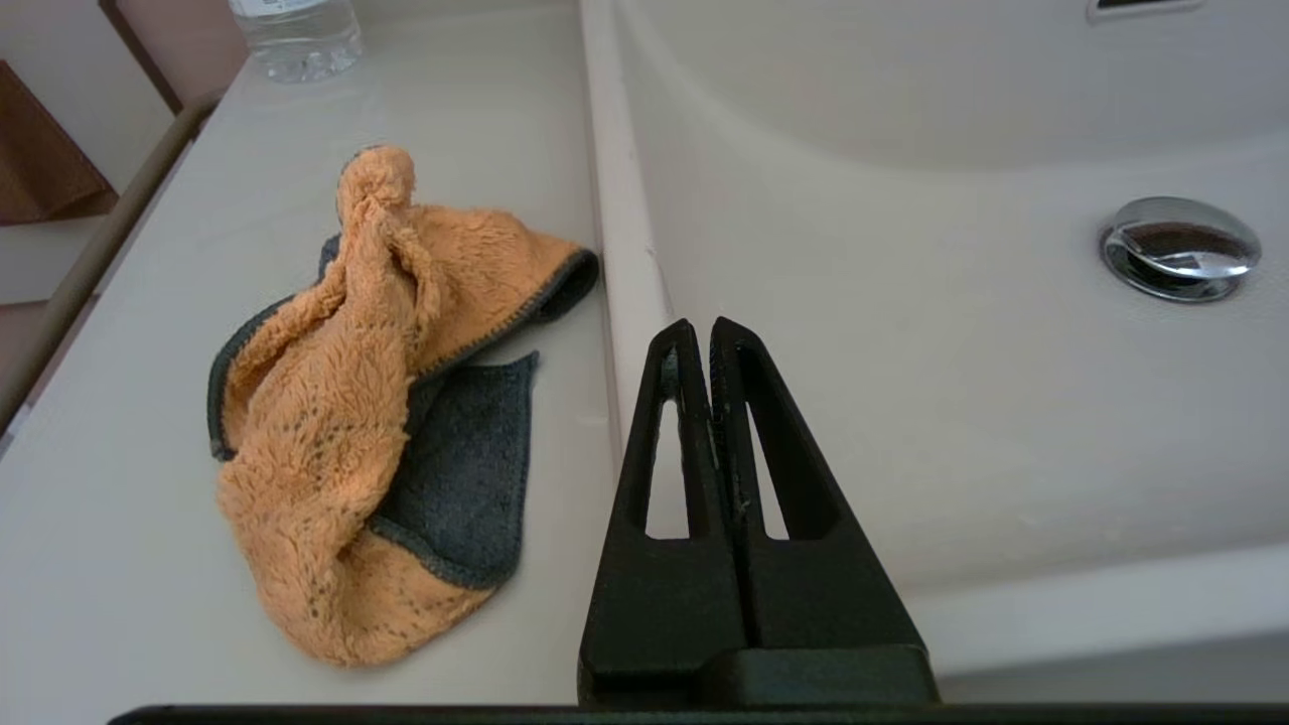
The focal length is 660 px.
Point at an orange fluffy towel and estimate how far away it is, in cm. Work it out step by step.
Position in the image: (445, 275)
Opposite edges: (276, 624), (502, 212)
Span in the image = √((502 - 276)² + (624 - 212)²) = 470 px
True span ≈ 15.3 cm
Depth = focal length · true span / span in the image = 660 · 15.3 / 470 = 21.5 cm
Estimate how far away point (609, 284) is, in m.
0.201
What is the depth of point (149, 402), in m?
0.251
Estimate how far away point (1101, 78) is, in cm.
40.3
